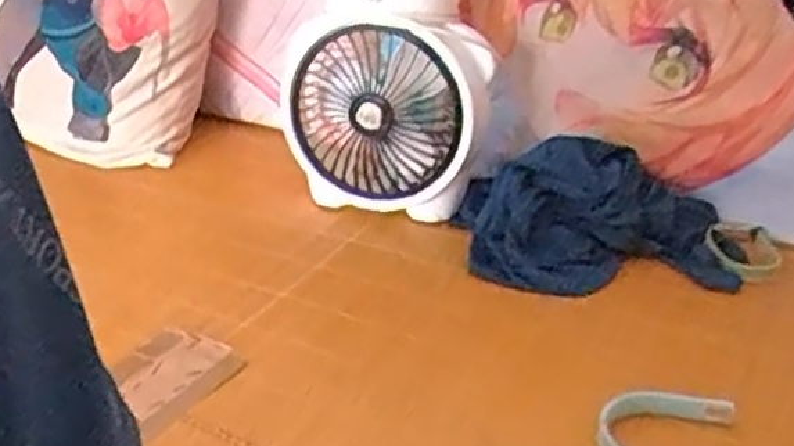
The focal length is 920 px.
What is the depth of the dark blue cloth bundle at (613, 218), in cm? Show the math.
Endpoints: (451, 218), (718, 213)
Actual span ≈ 27.4 cm
Span in the image = √((718 − 451)² + (218 − 213)²) = 267 px
Depth = focal length × actual span / span in the image = 920 × 27.4 / 267 = 94.4 cm
